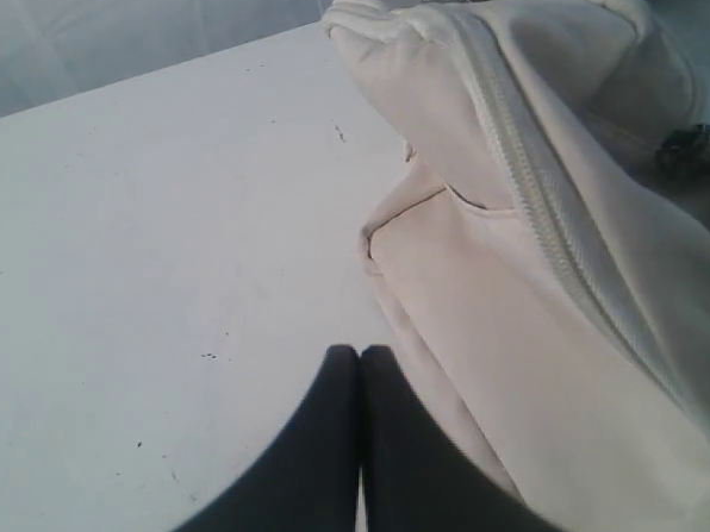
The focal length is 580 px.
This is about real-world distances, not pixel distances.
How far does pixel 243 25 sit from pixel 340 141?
0.338m

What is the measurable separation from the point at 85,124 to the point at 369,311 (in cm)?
42.2

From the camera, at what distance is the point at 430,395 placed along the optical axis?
278 mm

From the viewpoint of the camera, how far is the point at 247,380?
1.017ft

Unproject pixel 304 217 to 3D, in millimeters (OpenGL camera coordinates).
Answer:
(-35, 34, -403)

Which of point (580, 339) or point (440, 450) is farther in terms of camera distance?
point (580, 339)

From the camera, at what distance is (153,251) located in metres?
0.410

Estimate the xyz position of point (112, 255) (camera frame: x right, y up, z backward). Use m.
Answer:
(-0.172, 0.008, -0.418)

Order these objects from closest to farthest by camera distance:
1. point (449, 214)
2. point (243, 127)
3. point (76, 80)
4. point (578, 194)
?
1. point (578, 194)
2. point (449, 214)
3. point (243, 127)
4. point (76, 80)

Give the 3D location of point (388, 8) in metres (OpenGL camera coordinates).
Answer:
(0.014, 0.103, -0.229)

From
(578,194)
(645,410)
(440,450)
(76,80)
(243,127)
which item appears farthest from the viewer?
(76,80)

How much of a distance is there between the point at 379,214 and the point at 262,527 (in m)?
0.293

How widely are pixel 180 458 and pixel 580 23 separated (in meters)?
0.248

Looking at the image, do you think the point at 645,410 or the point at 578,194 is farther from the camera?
the point at 645,410

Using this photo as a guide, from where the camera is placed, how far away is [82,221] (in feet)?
1.500

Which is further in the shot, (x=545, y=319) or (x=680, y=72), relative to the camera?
(x=545, y=319)

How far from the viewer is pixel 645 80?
168mm

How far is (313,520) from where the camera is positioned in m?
0.064

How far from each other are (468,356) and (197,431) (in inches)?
5.40

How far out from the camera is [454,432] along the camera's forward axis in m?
0.260

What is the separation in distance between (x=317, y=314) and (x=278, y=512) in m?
0.267

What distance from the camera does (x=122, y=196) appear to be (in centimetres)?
47.2

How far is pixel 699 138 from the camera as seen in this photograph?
0.599 feet
